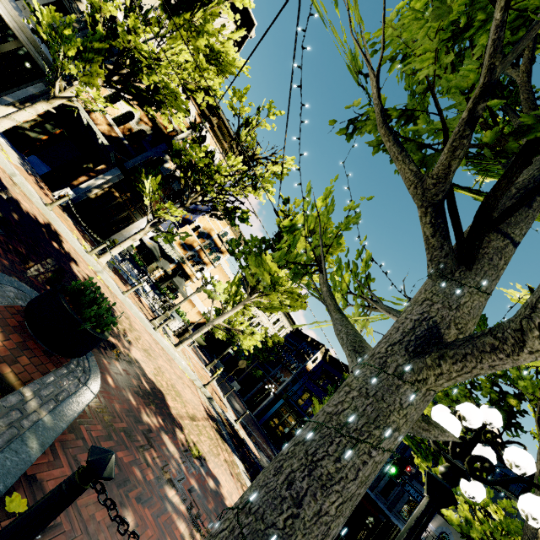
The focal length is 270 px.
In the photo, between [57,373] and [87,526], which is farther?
[57,373]

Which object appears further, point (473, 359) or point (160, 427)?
point (160, 427)

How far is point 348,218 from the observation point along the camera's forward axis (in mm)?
2643

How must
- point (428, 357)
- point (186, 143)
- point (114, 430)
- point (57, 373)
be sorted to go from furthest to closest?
point (186, 143) > point (114, 430) > point (57, 373) > point (428, 357)

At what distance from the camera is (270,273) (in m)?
12.8

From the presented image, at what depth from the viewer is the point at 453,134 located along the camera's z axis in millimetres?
1277

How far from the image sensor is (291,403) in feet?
96.3

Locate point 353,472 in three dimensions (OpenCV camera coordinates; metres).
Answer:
(0.29, 0.70, 0.94)

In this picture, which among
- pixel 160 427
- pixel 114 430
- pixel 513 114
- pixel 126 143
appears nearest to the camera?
pixel 513 114

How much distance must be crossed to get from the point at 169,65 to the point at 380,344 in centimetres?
1145

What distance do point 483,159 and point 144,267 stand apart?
22964 mm

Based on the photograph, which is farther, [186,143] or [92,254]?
[186,143]

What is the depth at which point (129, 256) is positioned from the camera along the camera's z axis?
595 inches

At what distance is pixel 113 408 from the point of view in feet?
14.0

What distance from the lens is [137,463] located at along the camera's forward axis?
381cm

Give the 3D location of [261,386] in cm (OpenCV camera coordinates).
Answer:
(-114, 1497, 3459)

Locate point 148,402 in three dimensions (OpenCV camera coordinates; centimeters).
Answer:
(-259, 282, 573)

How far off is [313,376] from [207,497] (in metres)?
26.4

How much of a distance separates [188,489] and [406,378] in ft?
17.2

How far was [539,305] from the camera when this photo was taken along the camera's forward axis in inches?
33.2

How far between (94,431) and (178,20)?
42.4 feet

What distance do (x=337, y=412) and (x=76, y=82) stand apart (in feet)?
57.6

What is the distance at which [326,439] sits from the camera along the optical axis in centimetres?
101
